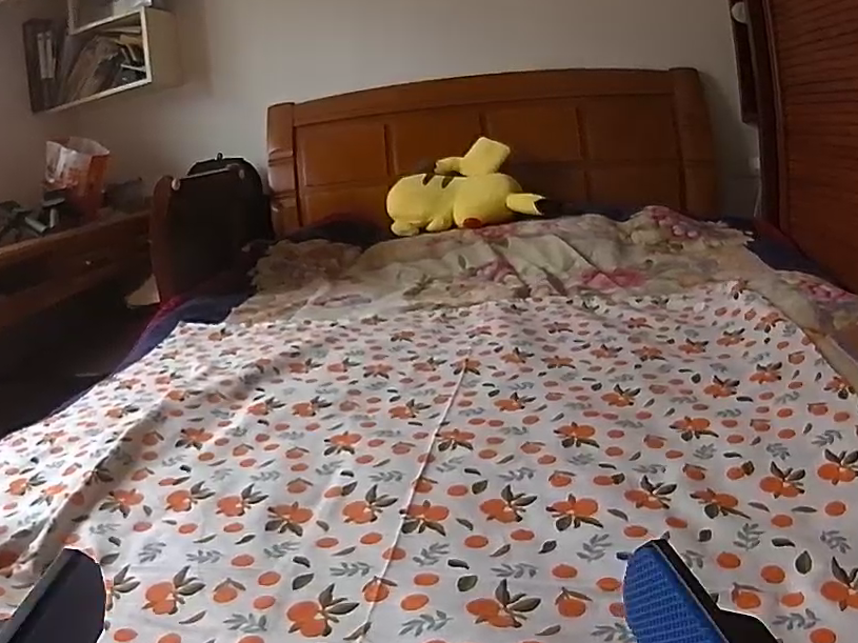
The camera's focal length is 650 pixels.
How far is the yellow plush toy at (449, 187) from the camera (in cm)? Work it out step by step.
Real size ≈ 37.5 cm
Endpoints: (387, 201), (509, 175)
Size in the image = √((509 - 387)² + (201 - 175)²) = 125 px
Depth = focal length · real size / size in the image = 650 · 37.5 / 125 = 195.0 cm
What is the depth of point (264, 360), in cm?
105.3
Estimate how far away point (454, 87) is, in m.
1.970
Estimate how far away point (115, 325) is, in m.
1.777
